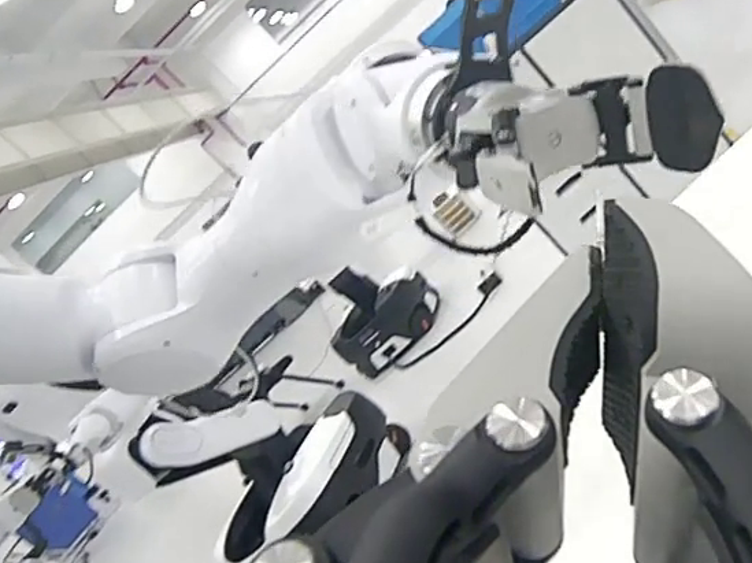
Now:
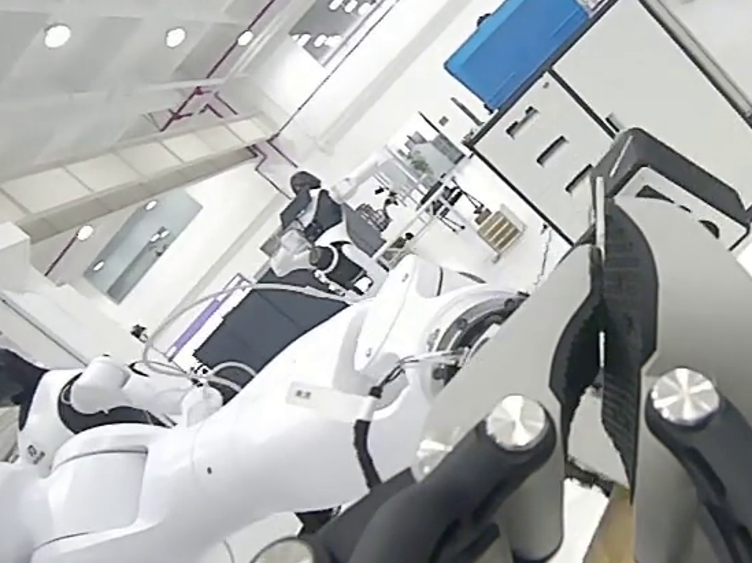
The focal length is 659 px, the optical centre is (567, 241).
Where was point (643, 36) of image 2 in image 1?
[611, 27]
